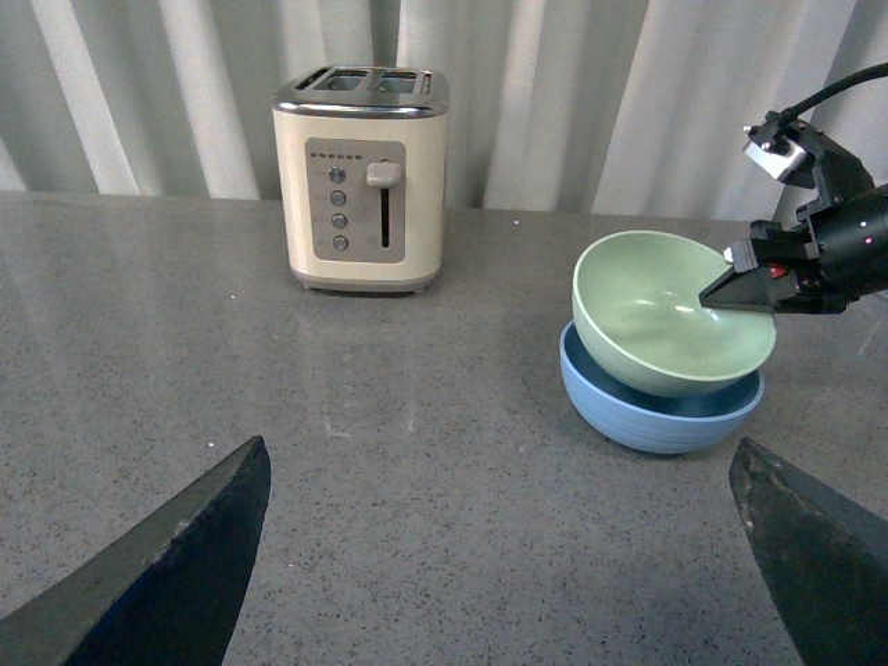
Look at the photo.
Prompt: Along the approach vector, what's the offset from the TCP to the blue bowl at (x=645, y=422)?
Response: approx. 0.184 m

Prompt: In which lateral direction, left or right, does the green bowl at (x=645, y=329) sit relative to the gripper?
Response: right

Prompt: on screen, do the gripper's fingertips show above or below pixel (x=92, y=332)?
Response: below

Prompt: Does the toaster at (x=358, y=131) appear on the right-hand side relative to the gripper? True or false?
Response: false

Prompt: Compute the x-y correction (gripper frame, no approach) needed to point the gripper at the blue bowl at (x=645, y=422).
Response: 0.112 m to the right; 0.138 m down

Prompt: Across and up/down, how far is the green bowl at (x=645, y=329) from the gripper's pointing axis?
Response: 0.147 m to the right; 0.136 m down

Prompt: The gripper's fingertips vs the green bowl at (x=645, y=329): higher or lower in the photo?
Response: lower

